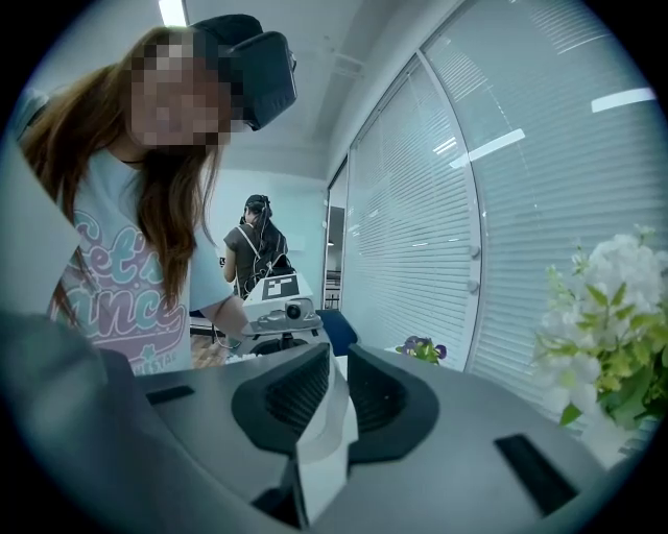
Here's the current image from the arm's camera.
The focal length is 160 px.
- the spot at (421, 177) depth from viewpoint: 52 cm
- the spot at (475, 309) depth: 34 cm
- viewer distance to the spot at (197, 337): 226 cm
- far object the spot at (387, 338) vs the spot at (238, 191): the spot at (238, 191)
- true distance the spot at (238, 191) to the spot at (387, 338): 276 cm
- the spot at (320, 288) camera range: 227 cm
- depth at the spot at (321, 295): 224 cm
